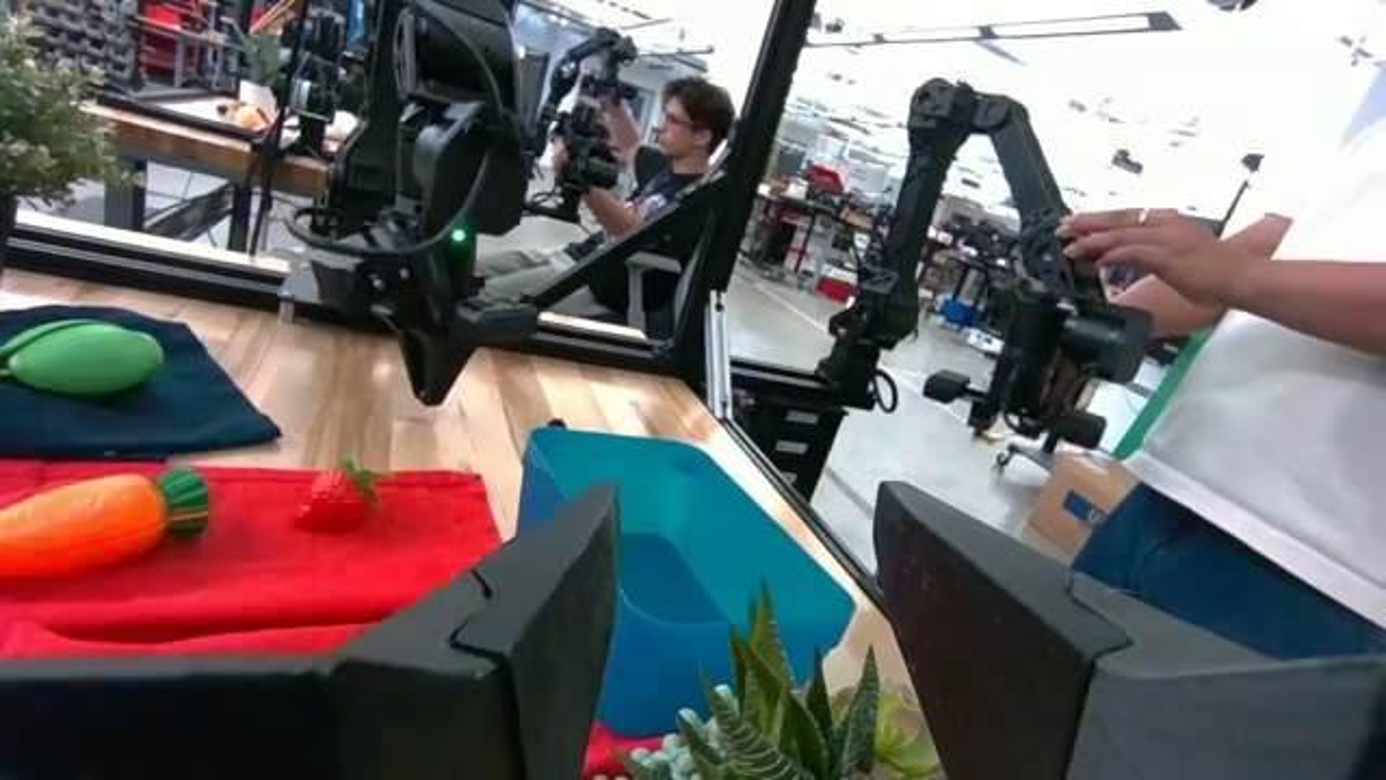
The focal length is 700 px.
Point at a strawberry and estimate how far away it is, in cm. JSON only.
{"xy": [338, 508], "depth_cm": 38.8}
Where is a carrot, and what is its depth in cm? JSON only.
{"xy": [94, 521], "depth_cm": 30.3}
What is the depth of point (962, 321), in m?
4.515
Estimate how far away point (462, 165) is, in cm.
43.2
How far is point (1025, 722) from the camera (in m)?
0.068
